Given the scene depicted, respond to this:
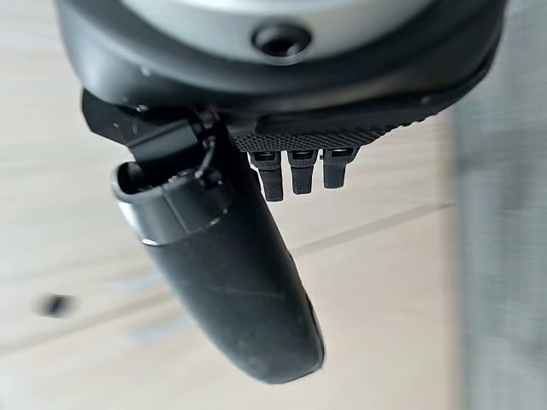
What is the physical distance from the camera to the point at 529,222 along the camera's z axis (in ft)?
1.728

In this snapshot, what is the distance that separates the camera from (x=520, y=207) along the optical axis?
1.756 ft

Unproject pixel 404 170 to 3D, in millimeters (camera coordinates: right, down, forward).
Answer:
(266, -87, 527)

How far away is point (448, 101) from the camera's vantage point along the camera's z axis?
60mm

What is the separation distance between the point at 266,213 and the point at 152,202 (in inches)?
1.13

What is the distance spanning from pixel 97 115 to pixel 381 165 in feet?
1.668

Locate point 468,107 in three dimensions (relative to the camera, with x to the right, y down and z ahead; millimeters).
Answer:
(431, -234, 576)

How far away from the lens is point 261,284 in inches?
2.74

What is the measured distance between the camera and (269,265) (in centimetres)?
7.0

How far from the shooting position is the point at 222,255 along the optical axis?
0.062m

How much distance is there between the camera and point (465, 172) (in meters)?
0.608

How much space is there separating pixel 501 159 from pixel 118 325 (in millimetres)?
744

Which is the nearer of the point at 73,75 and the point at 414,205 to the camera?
the point at 73,75

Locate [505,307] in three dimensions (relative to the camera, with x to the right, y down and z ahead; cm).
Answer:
(52.9, 21.4, 59.2)

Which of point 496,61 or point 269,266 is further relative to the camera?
point 496,61

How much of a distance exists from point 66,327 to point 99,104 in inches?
13.17

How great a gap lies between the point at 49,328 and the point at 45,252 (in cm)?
8.2

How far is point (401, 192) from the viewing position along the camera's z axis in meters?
0.523

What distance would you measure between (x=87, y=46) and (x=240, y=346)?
78 mm

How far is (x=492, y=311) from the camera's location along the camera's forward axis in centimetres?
61.5

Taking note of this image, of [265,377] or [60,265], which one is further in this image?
[60,265]

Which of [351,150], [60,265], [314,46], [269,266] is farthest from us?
[60,265]

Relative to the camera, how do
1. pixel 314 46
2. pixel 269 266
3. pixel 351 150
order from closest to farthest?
pixel 314 46, pixel 269 266, pixel 351 150
